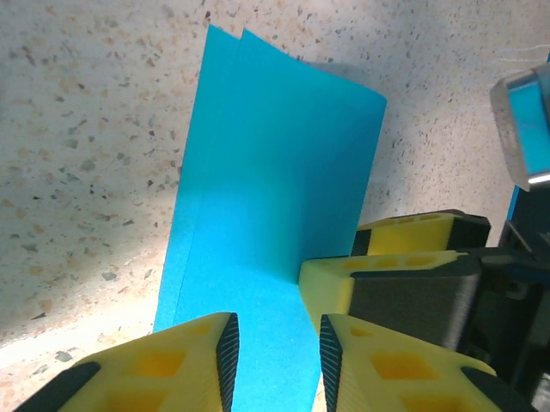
**Question:** Of the two, pixel (336,273) and pixel (455,128), which is closest to the camera?
A) pixel (336,273)
B) pixel (455,128)
**Answer:** A) pixel (336,273)

**Question:** Check if pixel (326,311) is closer to camera than pixel (442,27).
A) Yes
B) No
**Answer:** A) Yes

**Question:** Calculate the distance from pixel (442,27) to pixel (326,311).
A) 433 millimeters
B) 205 millimeters
**Answer:** B) 205 millimeters

**Question:** Work out how far pixel (189,368) is from the camera's viewpoint.
A) 44 millimeters
B) 62 millimeters
**Answer:** B) 62 millimeters

**Question:** Is pixel (196,70) at a shallower depth than pixel (429,81)?
A) No
B) Yes
**Answer:** B) Yes

**Question:** Estimate the real-world distance between pixel (455,128) and pixel (336,273).
A) 988 millimeters
B) 465 millimeters
C) 219 millimeters
**Answer:** C) 219 millimeters

**Question:** Estimate, in the real 3D scene, the distance from pixel (189,368) to pixel (429,81).
A) 635 millimeters
B) 231 millimeters
C) 383 millimeters
D) 1051 millimeters
**Answer:** B) 231 millimeters

